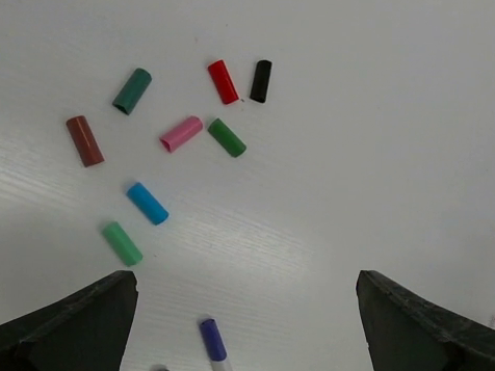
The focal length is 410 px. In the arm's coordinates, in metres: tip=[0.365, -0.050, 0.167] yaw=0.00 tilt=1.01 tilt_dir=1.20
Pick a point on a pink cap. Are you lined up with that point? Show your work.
Pink cap: pixel (190, 126)
Going straight down, the gripper lands at: (145, 261)
Error right in the picture ≈ 0.028 m
Error up in the picture ≈ 0.094 m
Picture right, in the arm's axes = (cos(yaw), sin(yaw)) = (cos(0.00), sin(0.00)) = (1.000, 0.000)
Picture up, in the arm's axes = (-sin(yaw), cos(yaw)) = (0.000, 1.000)
Move = error right × picture right + error up × picture up = 0.028 × (1.000, 0.000) + 0.094 × (0.000, 1.000) = (0.028, 0.094) m
Target = tip + move = (0.365, -0.050) + (0.028, 0.094) = (0.393, 0.044) m
Length of the move = √(0.028² + 0.094²) = 0.098 m
Lined up (within 0.02 m)? 0.098 ≥ 0.02, so no
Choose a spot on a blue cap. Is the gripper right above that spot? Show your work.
Blue cap: pixel (211, 336)
Going straight down, the gripper lands at: (145, 261)
Error right in the picture ≈ 0.048 m
Error up in the picture ≈ -0.057 m
Picture right, in the arm's axes = (cos(yaw), sin(yaw)) = (cos(0.00), sin(0.00)) = (1.000, 0.000)
Picture up, in the arm's axes = (-sin(yaw), cos(yaw)) = (0.000, 1.000)
Move = error right × picture right + error up × picture up = 0.048 × (1.000, 0.000) + (-0.057) × (0.000, 1.000) = (0.048, -0.057) m
Target = tip + move = (0.365, -0.050) + (0.048, -0.057) = (0.413, -0.107) m
Length of the move = √(0.048² + (-0.057)²) = 0.075 m
Lined up (within 0.02 m)? 0.075 ≥ 0.02, so no
